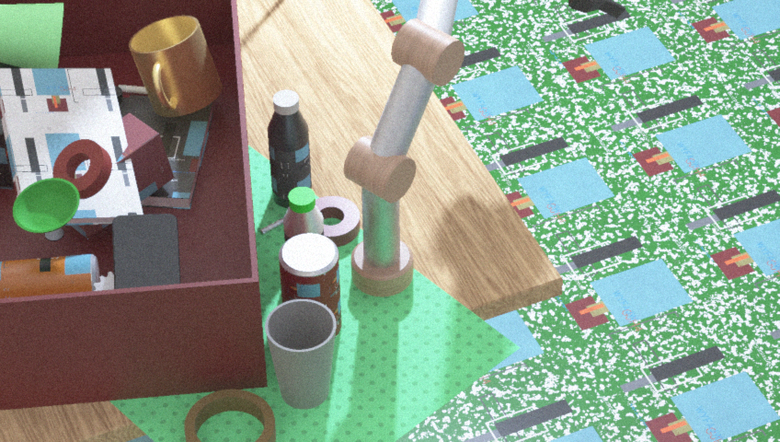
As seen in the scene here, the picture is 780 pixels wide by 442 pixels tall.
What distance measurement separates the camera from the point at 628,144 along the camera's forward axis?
3496mm

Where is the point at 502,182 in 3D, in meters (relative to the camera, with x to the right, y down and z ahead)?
(0.188, -0.064, 3.433)

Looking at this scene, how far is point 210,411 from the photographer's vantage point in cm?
224.8

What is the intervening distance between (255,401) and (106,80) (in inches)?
18.35

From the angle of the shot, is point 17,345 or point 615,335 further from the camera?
point 615,335

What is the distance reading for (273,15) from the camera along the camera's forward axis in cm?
274.9

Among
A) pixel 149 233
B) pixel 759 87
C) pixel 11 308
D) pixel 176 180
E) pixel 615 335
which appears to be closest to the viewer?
pixel 11 308

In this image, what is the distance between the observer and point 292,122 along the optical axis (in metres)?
2.401

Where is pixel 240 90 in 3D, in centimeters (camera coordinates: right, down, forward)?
(-17.3, -15.1, 238.2)

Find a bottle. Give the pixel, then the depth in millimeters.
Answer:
[288,147], 2416 millimeters

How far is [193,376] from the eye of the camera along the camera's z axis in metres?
2.260

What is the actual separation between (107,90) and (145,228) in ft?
0.676

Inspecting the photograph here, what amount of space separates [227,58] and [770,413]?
1.004 m

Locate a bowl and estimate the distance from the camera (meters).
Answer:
[46,205], 2.323 meters

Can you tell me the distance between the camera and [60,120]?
2.403 m

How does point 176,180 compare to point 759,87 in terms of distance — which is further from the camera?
point 759,87

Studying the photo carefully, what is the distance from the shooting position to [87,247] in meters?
2.440

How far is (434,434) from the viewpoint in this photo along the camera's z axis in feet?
10.013

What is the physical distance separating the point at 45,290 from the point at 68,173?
0.448ft
